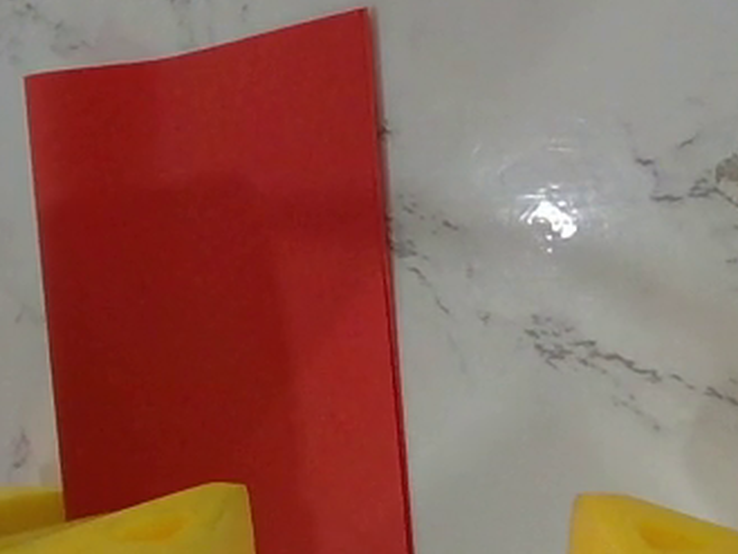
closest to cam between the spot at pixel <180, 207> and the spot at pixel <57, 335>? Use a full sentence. Looking at the spot at pixel <180, 207> and the spot at pixel <57, 335>, the camera sits closer to the spot at pixel <180, 207>.
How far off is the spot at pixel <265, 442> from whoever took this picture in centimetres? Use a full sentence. The estimated depth of the spot at pixel <265, 442> from the camera is 16.9 centimeters.
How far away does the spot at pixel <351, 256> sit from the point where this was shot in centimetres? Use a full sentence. The camera is separated from the spot at pixel <351, 256> by 14.8 centimeters.
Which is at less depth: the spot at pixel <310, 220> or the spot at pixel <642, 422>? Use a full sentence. For the spot at pixel <310, 220> versus the spot at pixel <642, 422>, closer to the camera is the spot at pixel <642, 422>.
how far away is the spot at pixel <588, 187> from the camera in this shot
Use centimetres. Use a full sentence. In this image, the depth of the spot at pixel <588, 187> is roughly 11.6 centimeters.
